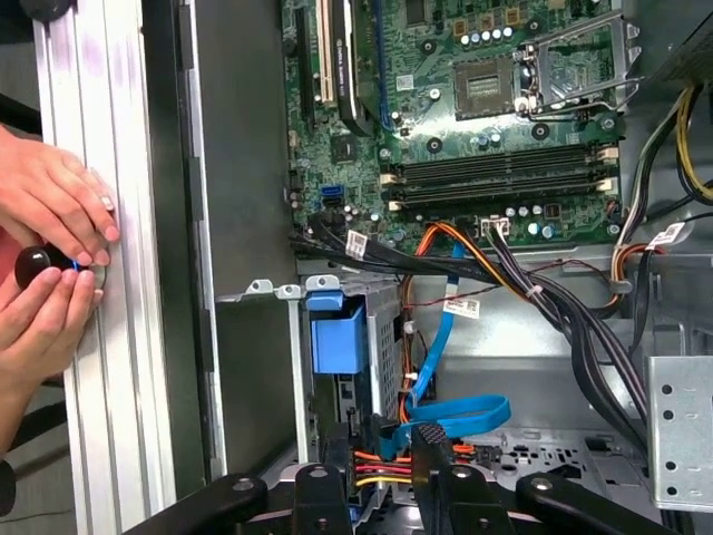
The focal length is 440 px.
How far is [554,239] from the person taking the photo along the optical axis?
314 millimetres

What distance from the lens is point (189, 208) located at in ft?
0.725

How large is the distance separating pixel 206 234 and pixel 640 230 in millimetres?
283

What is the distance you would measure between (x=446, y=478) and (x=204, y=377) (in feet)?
0.493

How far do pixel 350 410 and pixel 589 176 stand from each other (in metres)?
0.223

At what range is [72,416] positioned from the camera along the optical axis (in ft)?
1.559

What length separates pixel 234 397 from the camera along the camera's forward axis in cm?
26.5

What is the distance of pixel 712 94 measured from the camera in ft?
0.949

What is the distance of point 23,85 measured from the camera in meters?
1.459

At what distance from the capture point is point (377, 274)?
30.6 centimetres

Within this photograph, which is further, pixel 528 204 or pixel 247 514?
pixel 528 204

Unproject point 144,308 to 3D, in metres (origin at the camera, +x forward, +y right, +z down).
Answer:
(0.442, -0.212, 0.034)

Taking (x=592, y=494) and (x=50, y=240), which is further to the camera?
(x=50, y=240)

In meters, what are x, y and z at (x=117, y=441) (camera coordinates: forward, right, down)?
(0.460, -0.250, 0.177)

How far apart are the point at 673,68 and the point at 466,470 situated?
26.4cm

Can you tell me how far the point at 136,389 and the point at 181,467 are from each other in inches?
10.63

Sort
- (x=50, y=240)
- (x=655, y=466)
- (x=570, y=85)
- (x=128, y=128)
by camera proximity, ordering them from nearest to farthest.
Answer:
(x=655, y=466)
(x=570, y=85)
(x=50, y=240)
(x=128, y=128)

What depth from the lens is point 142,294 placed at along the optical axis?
0.442 metres

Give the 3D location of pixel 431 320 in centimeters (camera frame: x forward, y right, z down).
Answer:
(35.4, 6.2, 3.7)

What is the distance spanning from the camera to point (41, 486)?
1363 millimetres

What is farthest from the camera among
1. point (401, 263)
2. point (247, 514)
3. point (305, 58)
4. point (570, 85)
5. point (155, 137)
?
point (305, 58)

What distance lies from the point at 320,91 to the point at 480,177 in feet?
0.477

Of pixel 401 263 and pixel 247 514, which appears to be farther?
pixel 401 263
